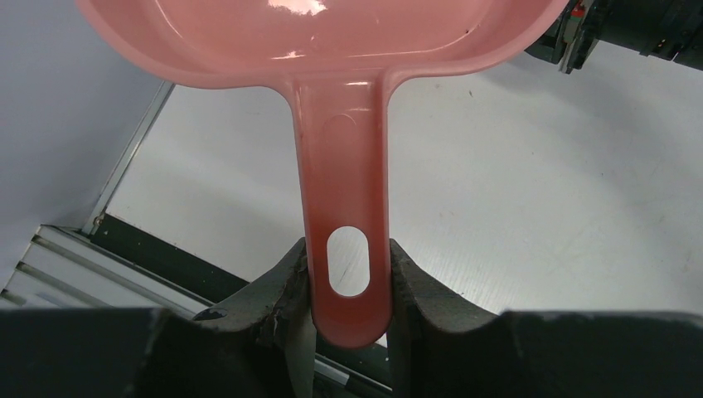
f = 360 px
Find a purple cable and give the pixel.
not in this picture
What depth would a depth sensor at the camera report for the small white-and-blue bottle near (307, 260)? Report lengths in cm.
not visible
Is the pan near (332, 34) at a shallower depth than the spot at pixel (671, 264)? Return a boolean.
true
